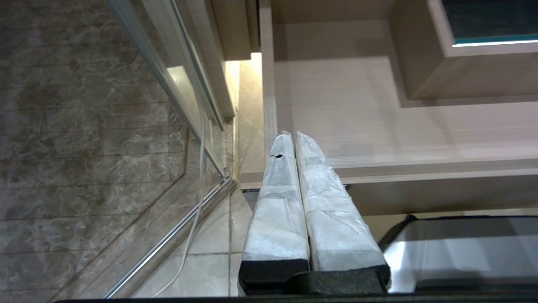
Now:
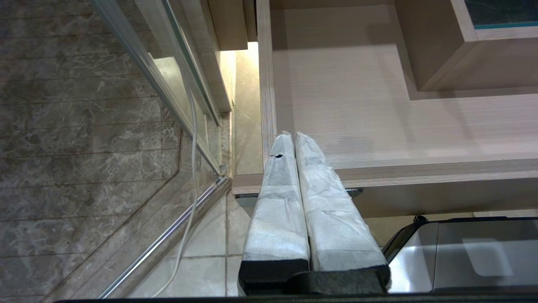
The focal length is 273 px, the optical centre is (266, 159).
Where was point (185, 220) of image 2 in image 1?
[191, 219]
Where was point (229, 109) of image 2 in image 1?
[233, 115]
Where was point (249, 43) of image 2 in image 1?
[252, 54]
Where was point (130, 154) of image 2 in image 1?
[140, 157]
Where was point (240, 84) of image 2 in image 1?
[243, 91]
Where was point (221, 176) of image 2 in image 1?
[225, 178]
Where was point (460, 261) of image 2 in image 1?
[444, 255]
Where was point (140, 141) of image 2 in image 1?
[149, 145]
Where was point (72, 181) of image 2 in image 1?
[84, 181]
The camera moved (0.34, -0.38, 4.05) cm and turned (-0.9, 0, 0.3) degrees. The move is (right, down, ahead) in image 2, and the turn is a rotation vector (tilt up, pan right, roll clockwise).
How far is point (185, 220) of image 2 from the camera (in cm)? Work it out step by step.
In image 1: (191, 219)
Lens distortion: small
Without the rotation = (191, 219) rotated by (0.9, 0, -0.3) degrees = (192, 215)
Shift in x = 192 − 185 = 7 px, too small to triangulate
Depth ≈ 60.9 cm
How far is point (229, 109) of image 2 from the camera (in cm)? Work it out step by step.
In image 1: (233, 115)
Lens distortion: small
Without the rotation = (233, 115) rotated by (0.9, 0, -0.3) degrees = (233, 111)
Shift in x = 233 − 229 = 4 px, too small to triangulate
Depth ≈ 70.5 cm
